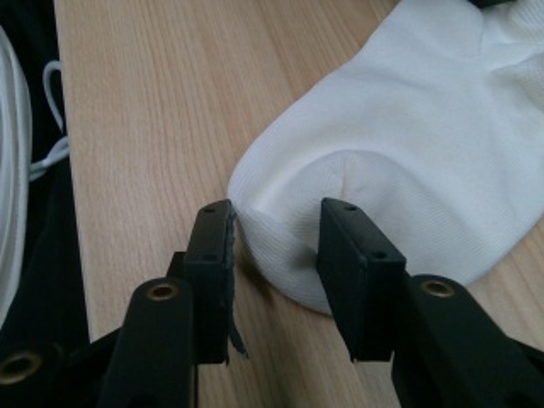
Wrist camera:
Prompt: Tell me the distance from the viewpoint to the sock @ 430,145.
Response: It's roughly 11.6cm from the lens.

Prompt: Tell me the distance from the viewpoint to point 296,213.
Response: It's roughly 9.9cm from the lens.

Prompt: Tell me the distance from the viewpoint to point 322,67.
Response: It's roughly 14.4cm from the lens.

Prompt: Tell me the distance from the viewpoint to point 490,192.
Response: It's roughly 10.8cm from the lens.

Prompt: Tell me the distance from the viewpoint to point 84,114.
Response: It's roughly 13.0cm from the lens.

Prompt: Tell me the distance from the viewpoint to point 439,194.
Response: It's roughly 10.5cm from the lens.

